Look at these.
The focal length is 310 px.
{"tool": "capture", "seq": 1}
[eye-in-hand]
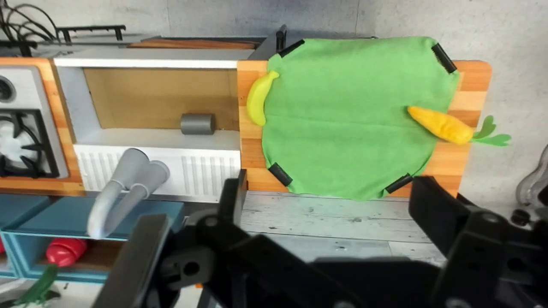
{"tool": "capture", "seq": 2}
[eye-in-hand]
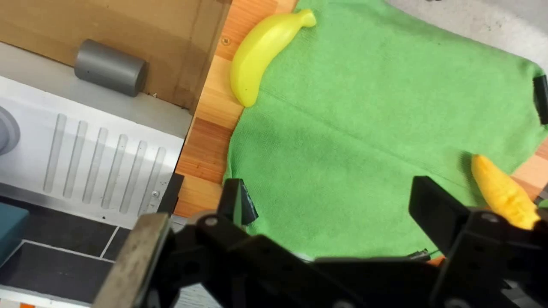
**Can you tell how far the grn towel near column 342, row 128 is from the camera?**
around 29.5 centimeters

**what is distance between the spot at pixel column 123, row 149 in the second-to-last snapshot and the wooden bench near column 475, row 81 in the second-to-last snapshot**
around 63.7 centimeters

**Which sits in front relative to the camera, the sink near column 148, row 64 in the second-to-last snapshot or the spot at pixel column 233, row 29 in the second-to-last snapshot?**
the sink near column 148, row 64 in the second-to-last snapshot

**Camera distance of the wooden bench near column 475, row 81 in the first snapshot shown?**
around 48.1 centimeters

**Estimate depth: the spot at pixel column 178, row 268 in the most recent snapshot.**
around 11.1 centimeters

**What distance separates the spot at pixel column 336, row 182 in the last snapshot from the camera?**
around 31.3 centimeters

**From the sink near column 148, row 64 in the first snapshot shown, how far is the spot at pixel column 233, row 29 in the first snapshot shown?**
around 56.5 centimeters

